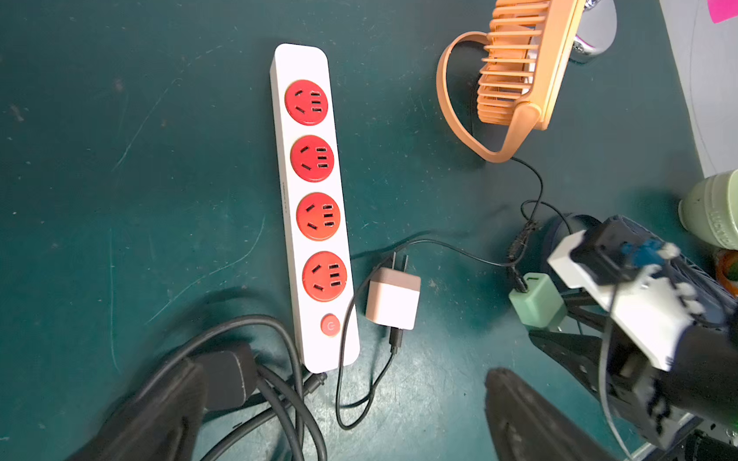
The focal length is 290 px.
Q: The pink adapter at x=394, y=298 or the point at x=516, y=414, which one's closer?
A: the point at x=516, y=414
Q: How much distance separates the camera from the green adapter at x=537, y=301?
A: 11.7 inches
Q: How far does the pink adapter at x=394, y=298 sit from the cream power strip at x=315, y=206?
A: 3.9 inches
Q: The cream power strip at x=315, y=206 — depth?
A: 9.0 inches
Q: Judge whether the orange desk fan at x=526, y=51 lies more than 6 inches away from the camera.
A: yes
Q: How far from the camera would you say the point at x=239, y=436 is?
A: 7.9 inches
